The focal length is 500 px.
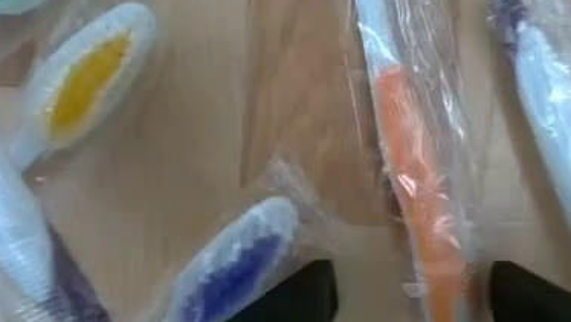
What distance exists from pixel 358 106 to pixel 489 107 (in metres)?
0.028

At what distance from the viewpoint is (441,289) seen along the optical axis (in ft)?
0.323

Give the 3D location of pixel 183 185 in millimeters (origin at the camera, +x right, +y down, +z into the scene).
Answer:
(-22, 6, 113)

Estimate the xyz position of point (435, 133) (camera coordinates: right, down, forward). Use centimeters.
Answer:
(3.1, -0.6, 10.0)

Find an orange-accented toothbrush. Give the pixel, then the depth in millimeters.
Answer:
(414,179), 100 millimeters

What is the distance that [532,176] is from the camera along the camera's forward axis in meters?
0.098

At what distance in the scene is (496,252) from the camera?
9.7cm

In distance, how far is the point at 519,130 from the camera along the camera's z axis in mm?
100

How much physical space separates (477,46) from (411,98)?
0.060 ft

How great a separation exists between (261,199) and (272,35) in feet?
0.112

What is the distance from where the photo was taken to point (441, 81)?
0.102 meters

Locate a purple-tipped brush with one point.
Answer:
[568,170]

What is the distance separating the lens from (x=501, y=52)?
0.101m

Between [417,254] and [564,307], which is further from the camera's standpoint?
[417,254]

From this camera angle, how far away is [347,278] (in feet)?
0.336

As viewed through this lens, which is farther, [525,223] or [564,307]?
[525,223]

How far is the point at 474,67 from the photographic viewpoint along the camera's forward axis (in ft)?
0.333
